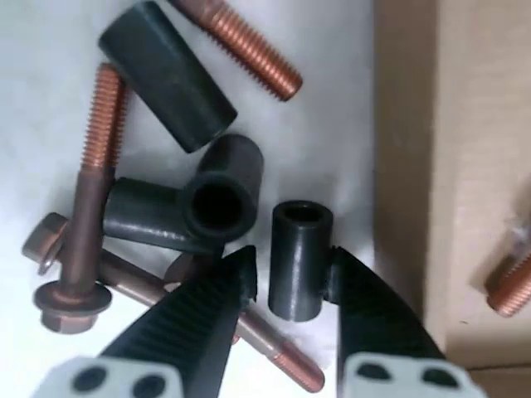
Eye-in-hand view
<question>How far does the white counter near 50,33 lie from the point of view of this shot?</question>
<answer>9.5 centimetres</answer>
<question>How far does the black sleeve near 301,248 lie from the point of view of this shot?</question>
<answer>10.6 centimetres</answer>
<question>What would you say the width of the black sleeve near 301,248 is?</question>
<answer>1.7 centimetres</answer>
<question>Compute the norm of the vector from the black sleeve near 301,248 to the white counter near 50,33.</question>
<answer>8.6 centimetres</answer>
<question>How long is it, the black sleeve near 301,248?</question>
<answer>3.6 centimetres</answer>
